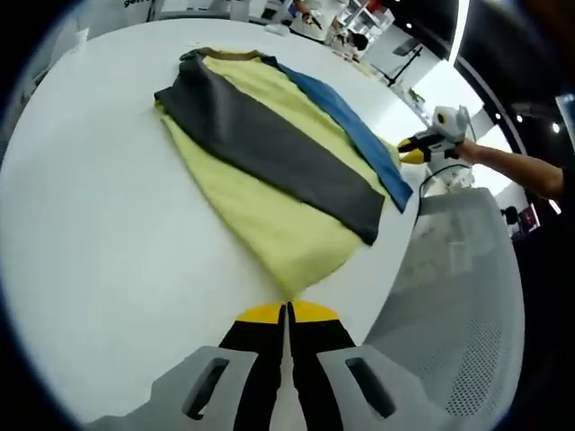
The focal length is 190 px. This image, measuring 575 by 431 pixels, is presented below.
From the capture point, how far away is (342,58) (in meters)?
1.04

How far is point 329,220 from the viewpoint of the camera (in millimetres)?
178

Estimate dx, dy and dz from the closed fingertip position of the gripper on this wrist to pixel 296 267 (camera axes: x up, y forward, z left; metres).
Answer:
(0.011, 0.018, -0.007)

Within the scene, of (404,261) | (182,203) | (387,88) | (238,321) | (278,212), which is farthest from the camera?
(387,88)

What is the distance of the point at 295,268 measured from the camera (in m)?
0.14

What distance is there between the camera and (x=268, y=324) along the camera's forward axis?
0.257 ft

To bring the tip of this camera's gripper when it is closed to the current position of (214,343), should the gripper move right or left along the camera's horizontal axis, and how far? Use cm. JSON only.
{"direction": "left", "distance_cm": 4.6}

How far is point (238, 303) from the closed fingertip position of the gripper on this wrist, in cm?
3.5

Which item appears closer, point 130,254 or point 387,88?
point 130,254

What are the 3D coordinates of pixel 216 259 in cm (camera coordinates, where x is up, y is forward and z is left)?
(-3.0, 12.1, 5.1)

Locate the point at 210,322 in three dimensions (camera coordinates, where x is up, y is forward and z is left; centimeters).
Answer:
(-6.8, 10.0, 5.1)

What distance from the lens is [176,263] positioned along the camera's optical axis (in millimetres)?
106

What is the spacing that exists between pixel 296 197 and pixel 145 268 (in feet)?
0.45

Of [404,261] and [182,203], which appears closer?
[182,203]

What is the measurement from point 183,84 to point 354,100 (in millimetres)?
450

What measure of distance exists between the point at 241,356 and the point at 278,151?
180 mm

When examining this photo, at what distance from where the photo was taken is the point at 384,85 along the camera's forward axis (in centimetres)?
129.1

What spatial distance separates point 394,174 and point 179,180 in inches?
12.66

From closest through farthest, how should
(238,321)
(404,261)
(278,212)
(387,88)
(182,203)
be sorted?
(238,321) → (182,203) → (278,212) → (404,261) → (387,88)

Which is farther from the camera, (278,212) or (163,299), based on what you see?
(278,212)

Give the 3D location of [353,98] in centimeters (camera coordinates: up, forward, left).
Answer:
(33.3, 45.1, -17.7)

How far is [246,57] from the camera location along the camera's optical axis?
0.28 m

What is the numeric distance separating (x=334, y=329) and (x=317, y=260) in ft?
0.27

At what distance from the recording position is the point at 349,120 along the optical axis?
29.3 cm

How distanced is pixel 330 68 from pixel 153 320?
82.3cm

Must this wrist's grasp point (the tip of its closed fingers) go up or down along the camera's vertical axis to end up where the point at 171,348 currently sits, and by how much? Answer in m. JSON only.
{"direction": "down", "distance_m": 0.033}

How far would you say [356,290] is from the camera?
0.16 meters
